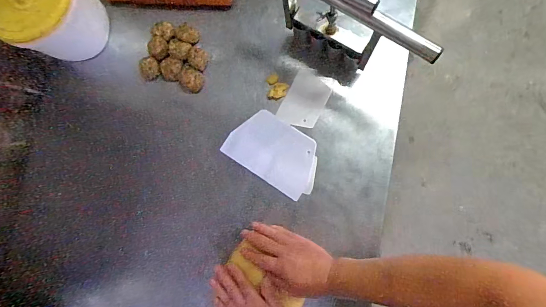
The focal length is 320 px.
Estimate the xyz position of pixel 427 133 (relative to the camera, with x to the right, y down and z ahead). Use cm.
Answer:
(70.0, -9.1, 144.7)

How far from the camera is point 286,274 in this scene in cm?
52.3

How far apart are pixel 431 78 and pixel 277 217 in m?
1.17

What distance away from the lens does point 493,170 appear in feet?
4.64

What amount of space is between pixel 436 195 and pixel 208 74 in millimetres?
1189

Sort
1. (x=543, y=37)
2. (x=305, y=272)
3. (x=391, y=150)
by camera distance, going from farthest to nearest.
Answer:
(x=543, y=37), (x=391, y=150), (x=305, y=272)

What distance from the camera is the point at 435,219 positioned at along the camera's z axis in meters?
1.41

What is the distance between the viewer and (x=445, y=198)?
55.91 inches

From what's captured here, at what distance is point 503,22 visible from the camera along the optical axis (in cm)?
148.9

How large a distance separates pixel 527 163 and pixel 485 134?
0.21m

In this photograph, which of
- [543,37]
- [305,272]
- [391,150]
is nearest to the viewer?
[305,272]

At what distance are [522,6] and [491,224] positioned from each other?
102.2 cm

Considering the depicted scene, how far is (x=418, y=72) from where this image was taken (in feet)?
4.76

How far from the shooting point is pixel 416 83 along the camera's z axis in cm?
145.4

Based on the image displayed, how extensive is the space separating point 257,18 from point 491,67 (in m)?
1.24

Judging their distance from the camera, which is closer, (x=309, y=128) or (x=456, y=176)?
(x=309, y=128)

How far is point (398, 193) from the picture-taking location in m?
1.42

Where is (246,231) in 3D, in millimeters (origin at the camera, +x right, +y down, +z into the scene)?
(-49, 146, 594)

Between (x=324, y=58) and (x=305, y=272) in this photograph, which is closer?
(x=305, y=272)

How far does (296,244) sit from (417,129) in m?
1.12

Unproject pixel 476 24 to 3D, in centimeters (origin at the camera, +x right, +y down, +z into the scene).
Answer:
(94.4, -60.1, 148.6)

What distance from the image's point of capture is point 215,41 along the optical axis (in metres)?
0.73
